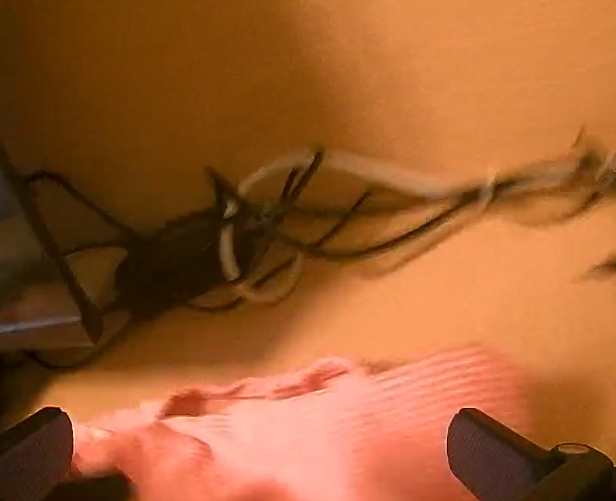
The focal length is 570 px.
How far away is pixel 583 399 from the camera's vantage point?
22.5 centimetres

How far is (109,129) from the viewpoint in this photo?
45.0 cm

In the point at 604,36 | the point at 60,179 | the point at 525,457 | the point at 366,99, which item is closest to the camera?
the point at 525,457

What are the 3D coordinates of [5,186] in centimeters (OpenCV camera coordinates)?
(-14.0, -3.1, 24.4)

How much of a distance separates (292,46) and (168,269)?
0.625ft

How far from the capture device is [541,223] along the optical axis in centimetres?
33.4

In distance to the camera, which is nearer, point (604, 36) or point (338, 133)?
point (604, 36)

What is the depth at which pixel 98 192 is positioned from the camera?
491 mm

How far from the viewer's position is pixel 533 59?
336 mm

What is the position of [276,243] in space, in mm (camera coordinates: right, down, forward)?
(-23, -5, 426)

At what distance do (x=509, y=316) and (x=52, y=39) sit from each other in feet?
1.277

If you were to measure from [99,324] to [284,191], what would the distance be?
15.8cm

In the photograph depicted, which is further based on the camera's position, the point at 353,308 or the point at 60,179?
the point at 60,179

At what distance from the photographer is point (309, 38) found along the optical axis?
1.216 feet

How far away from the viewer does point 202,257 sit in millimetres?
426

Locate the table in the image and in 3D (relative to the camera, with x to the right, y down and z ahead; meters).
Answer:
(330, 22), at (0.016, -0.149, 0.361)

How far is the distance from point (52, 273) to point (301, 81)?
0.703 feet

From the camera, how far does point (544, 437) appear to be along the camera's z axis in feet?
0.715
